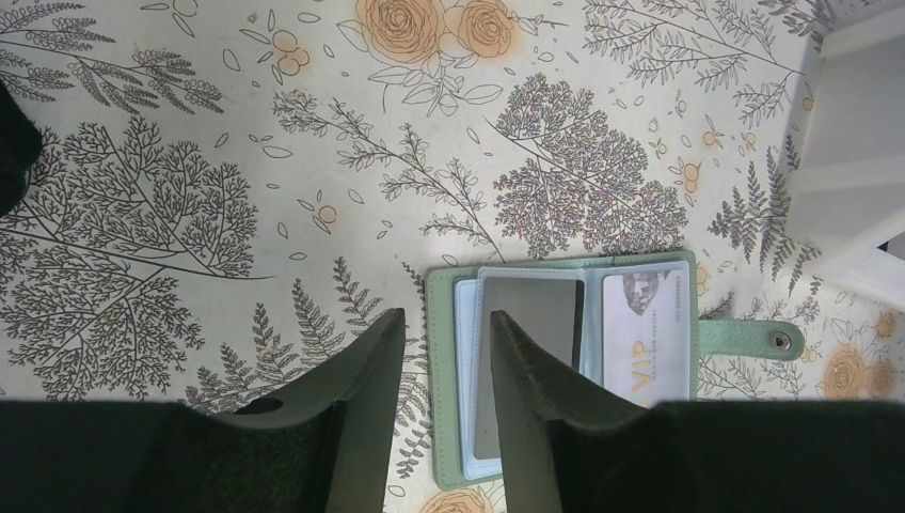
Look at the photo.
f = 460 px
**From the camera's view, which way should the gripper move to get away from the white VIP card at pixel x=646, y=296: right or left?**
left

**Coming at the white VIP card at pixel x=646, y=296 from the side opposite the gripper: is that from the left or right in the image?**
right

